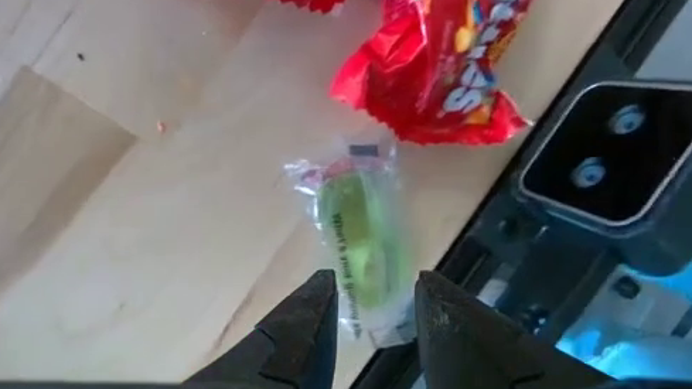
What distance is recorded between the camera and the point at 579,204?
0.128m

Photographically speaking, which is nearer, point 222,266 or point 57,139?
point 57,139

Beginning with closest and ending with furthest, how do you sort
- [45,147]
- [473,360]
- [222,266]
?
[473,360], [45,147], [222,266]

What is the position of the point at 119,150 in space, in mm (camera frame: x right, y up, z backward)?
(-61, 12, -122)

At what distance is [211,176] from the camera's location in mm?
131

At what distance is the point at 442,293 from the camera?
89mm

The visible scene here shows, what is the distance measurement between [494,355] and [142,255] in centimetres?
10.2

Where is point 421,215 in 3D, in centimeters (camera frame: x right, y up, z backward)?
(2.5, -0.7, -15.4)

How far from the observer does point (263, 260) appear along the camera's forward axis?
14.1 centimetres

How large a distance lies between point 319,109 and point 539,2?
8.2 centimetres

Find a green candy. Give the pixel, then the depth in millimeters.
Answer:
[357,246], 140 millimeters

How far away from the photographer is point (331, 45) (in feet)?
0.439

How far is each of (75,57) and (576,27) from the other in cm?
15.4

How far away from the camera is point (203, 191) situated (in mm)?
131

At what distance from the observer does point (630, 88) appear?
0.135m

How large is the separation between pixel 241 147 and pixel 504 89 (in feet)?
0.289

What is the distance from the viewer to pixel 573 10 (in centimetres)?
15.7

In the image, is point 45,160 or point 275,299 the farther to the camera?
point 275,299
